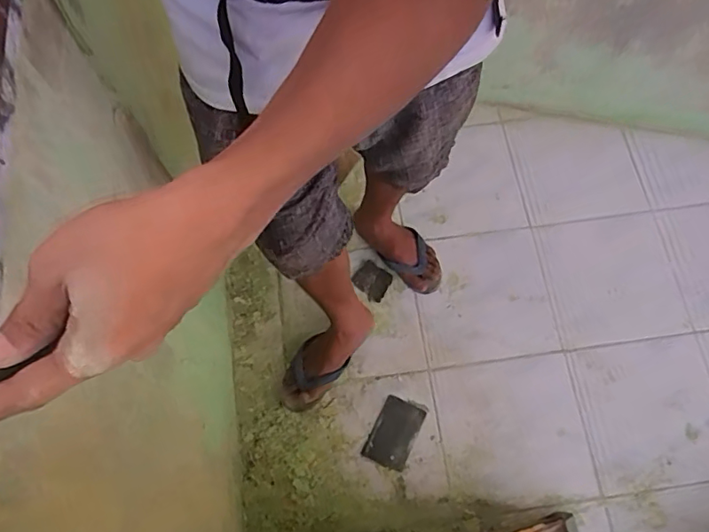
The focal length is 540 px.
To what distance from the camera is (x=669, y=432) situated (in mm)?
1069

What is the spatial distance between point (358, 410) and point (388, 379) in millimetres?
89

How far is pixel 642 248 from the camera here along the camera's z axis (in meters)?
1.221

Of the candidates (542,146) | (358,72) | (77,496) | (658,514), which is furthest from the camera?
(542,146)

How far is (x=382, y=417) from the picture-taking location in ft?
3.676

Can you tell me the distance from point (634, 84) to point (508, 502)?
0.926m

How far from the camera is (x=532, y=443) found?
1.092 m

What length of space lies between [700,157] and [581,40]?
41.7 cm

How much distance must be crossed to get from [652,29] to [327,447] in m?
1.060

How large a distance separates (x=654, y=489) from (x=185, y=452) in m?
0.882

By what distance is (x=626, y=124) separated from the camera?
4.237 feet

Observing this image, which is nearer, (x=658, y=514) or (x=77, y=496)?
(x=77, y=496)

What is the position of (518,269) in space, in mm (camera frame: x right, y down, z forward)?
(375, 8, 1223)

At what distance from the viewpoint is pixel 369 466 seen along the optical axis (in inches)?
42.59

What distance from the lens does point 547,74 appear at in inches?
48.14

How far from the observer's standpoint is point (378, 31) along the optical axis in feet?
0.922

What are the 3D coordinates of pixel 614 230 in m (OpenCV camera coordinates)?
(0.605, -0.083, 1.240)

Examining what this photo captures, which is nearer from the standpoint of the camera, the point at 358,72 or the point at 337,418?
the point at 358,72

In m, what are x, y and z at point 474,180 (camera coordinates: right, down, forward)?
(0.289, -0.205, 1.298)

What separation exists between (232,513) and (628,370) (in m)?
0.855

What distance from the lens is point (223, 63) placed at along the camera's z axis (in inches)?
20.25

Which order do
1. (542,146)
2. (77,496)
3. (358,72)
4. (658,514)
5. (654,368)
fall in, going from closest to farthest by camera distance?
(358,72), (77,496), (658,514), (654,368), (542,146)

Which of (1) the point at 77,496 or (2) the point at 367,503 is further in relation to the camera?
(2) the point at 367,503
